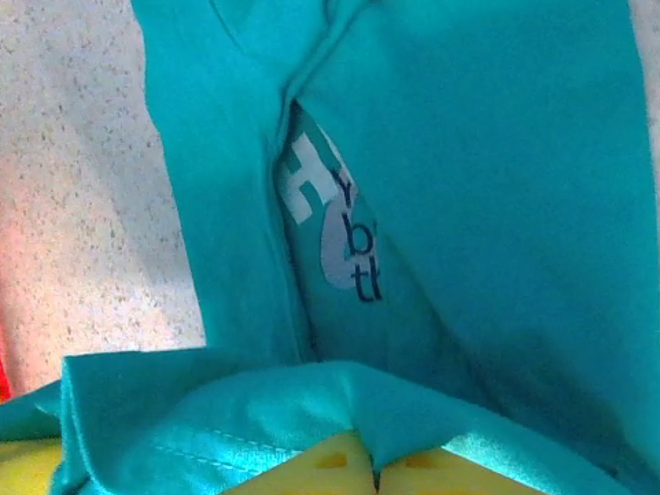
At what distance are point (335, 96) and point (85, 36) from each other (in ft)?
0.582

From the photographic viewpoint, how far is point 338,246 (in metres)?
0.236

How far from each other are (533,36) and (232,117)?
0.437 ft

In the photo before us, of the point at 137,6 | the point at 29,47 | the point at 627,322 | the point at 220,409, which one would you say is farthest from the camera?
the point at 29,47

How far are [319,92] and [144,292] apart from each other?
0.536 feet

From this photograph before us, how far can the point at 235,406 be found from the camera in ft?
0.392

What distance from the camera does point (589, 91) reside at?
0.168 m

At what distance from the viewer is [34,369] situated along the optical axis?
39.5 centimetres

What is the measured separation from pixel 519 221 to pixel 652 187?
4.3 cm

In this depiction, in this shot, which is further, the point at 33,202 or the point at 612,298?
the point at 33,202

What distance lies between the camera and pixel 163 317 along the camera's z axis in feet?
1.015

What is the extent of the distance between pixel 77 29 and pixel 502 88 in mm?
253

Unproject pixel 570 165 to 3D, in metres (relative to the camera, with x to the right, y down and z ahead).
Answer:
(0.080, -0.028, 0.175)

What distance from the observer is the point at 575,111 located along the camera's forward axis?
0.560 ft

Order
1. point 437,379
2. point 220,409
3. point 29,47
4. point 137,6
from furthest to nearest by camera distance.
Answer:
point 29,47
point 137,6
point 437,379
point 220,409

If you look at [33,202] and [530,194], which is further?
[33,202]

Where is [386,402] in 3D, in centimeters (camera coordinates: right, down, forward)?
(1.0, 2.8, 9.6)

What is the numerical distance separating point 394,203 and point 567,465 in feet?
0.375

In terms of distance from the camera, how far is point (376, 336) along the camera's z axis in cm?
22.9

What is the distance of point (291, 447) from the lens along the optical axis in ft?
0.364

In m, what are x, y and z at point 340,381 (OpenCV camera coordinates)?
(0.002, 0.027, 0.105)

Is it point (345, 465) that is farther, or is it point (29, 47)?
point (29, 47)

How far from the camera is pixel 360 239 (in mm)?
229
